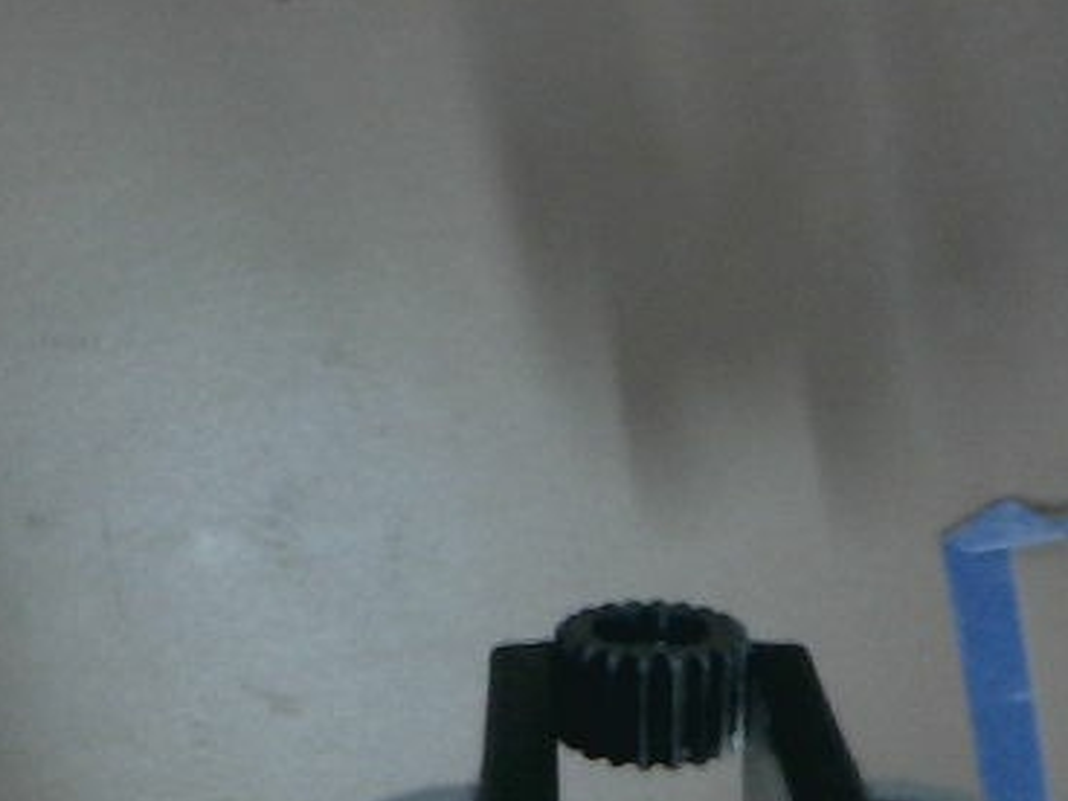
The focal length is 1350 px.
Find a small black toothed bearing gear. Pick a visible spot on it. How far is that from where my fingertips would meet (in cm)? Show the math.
Where the fingertips would meet: pixel (647, 730), depth ≈ 16.0 cm
Small black toothed bearing gear: pixel (648, 671), depth ≈ 14.8 cm
Forward = object depth − fingertip depth = 14.8 − 16.0 = -1.2 cm
Right of the fingertips ≈ -0.1 cm
Down from the fingertips ≈ -1.1 cm
Total distance = √(forward² + right² + down²) = √((-1.2)² + (-0.1)² + (-1.1)²) = 1.6 cm
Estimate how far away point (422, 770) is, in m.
0.21
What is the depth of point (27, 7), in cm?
19.7
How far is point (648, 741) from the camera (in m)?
0.15
